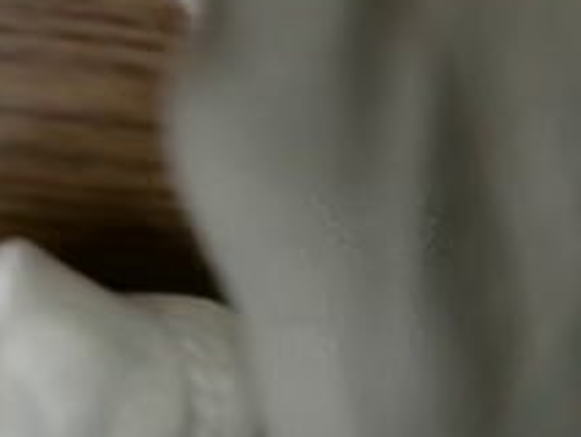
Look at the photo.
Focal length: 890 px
Q: Along the viewing direction, how far away is pixel (366, 394)? Measure in m. Tell me briefly.
A: The range from the camera to pixel (366, 394) is 0.085 m.
Q: Compute the norm of the vector from pixel (115, 260) to pixel (323, 129). Measure in m. Tell me briefly.
A: Measured point to point, pixel (115, 260) and pixel (323, 129) are 0.025 m apart.
Q: Please report the distance between the lens and pixel (312, 72). Measure in m. Tell me briefly.
A: Relative to the camera, pixel (312, 72) sits at a depth of 0.078 m.
Q: does the camera sit more than 0.14 m from pixel (323, 129)
A: No
Q: Tell me how far into the scene pixel (115, 260) sits, measured from the camera. Measure in m. Tell me briefly.
A: Seen from the camera, pixel (115, 260) lies at a depth of 0.089 m.
Q: Please determine how far apart pixel (39, 15) and pixel (312, 72) are. Measure in m. Tell me briefly.
A: From pixel (39, 15) to pixel (312, 72) it is 0.023 m.
